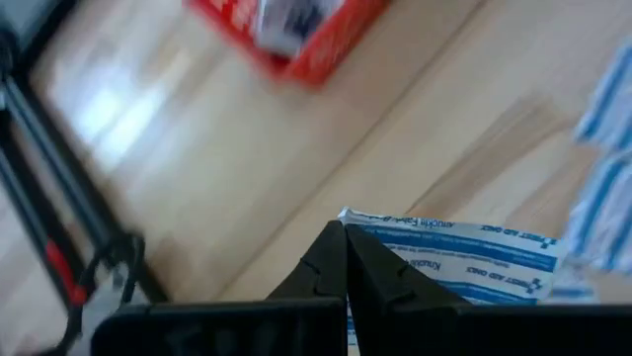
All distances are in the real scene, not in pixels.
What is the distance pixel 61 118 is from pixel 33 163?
0.055 metres

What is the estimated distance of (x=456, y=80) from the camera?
20.6 cm

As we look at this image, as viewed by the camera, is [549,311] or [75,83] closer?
[549,311]

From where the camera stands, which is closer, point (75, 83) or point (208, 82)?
point (208, 82)

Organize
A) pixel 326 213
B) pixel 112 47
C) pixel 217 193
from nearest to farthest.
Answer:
pixel 326 213 < pixel 217 193 < pixel 112 47

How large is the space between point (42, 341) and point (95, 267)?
0.349ft

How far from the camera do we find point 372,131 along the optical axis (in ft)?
0.724

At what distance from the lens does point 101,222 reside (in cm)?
27.8

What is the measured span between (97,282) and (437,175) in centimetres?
27.2

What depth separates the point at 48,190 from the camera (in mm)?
314

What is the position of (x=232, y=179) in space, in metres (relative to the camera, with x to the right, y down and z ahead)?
(-0.069, -0.001, 0.255)

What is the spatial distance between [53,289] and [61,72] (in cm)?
23.1

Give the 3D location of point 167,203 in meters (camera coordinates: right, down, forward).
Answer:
(-0.131, 0.019, 0.274)

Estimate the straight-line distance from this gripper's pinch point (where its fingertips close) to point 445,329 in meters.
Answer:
0.069

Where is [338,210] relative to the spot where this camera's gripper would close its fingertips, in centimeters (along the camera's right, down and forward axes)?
(0.3, 0.1, 11.2)

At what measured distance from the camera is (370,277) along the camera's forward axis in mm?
71

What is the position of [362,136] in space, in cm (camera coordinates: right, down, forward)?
(3.0, -3.1, 22.2)

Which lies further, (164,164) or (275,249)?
(164,164)

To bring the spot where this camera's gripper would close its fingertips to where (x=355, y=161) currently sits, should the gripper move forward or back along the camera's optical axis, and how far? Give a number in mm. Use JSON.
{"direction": "forward", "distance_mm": 112}

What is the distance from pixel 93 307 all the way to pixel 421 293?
26.8 centimetres

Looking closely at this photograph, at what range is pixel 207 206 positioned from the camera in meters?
0.260

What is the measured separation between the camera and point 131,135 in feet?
0.985

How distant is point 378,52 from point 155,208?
0.224 m

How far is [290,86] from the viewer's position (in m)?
0.248

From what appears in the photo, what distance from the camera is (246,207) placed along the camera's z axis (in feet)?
0.811

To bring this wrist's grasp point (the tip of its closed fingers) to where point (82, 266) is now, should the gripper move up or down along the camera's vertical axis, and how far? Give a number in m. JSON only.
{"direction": "down", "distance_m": 0.057}

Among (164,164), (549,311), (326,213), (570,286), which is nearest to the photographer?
(549,311)
